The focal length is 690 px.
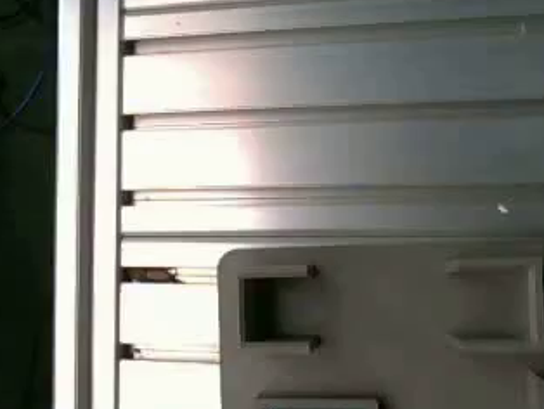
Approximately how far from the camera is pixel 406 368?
1.015ft

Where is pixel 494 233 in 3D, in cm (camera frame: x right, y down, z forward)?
(9.9, 1.3, 31.7)

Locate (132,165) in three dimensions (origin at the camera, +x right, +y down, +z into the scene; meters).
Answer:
(-0.071, -0.020, 0.348)

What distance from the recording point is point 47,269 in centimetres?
116.7

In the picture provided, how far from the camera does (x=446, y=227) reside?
1.052 ft

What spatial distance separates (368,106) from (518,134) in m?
0.068

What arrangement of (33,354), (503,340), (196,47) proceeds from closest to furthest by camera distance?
(503,340) → (196,47) → (33,354)

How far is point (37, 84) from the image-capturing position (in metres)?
1.207

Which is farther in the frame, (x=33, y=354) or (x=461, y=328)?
(x=33, y=354)

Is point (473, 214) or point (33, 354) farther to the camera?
point (33, 354)

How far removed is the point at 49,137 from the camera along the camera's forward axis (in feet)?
3.914

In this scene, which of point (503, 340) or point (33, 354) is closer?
point (503, 340)

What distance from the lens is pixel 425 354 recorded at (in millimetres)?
309

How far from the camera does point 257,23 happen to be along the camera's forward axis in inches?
13.64

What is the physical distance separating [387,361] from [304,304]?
0.148 ft

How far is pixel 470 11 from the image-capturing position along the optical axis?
1.083 feet

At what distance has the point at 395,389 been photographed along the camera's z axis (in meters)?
0.309

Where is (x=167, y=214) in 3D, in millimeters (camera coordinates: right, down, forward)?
(-53, 5, 344)

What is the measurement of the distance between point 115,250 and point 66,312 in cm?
4.1

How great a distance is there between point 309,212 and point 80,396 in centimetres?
14.8

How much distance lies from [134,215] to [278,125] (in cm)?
8.5

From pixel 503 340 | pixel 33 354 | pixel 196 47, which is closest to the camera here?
pixel 503 340

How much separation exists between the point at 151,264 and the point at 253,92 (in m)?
0.099
